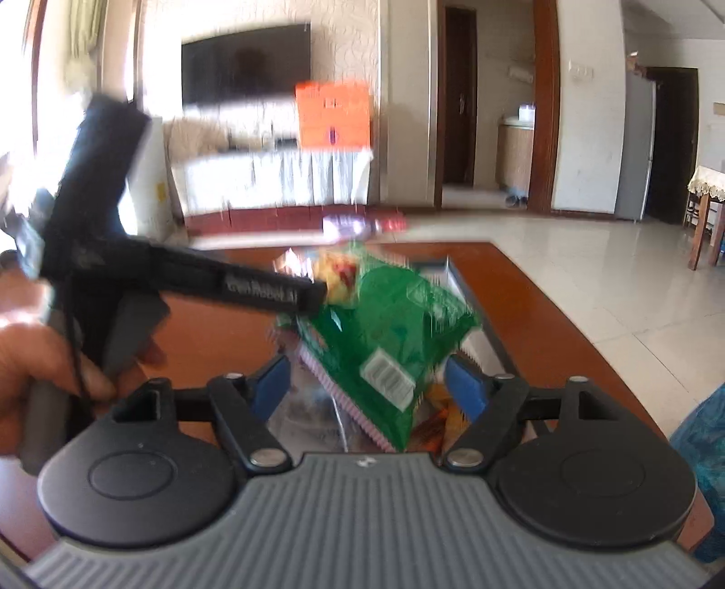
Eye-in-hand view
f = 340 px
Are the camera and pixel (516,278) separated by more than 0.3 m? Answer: yes
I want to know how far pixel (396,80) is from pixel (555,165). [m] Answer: 1.49 m
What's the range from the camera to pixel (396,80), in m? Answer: 2.08 m
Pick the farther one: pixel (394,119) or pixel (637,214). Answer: pixel (637,214)
